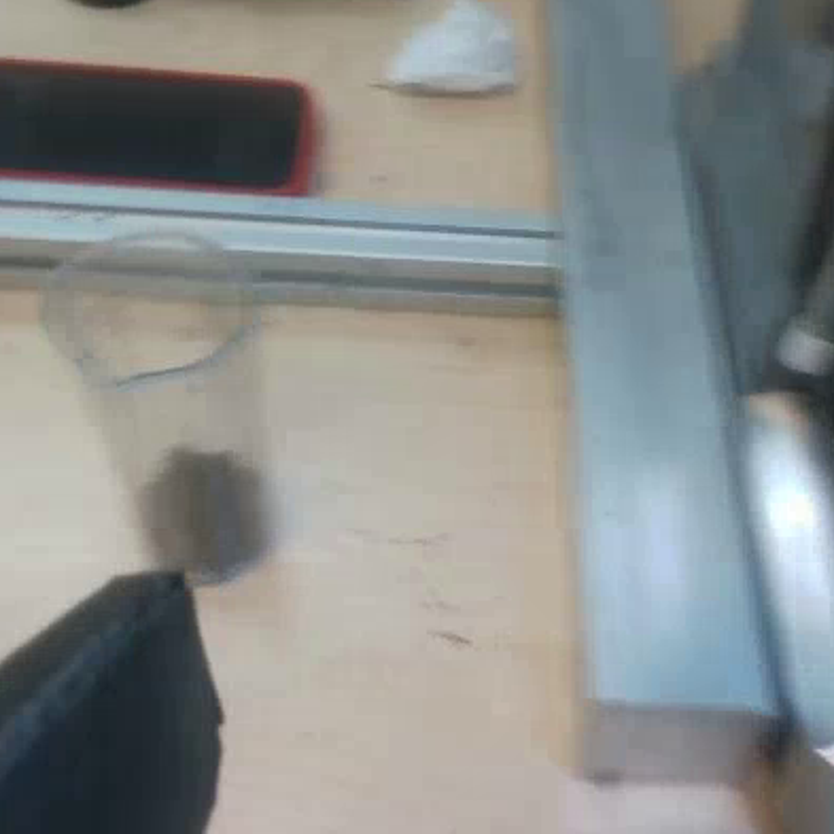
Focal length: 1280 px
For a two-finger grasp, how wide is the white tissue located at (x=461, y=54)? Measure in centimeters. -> 4.9 cm
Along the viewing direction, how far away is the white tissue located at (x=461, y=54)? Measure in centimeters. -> 56.2 cm
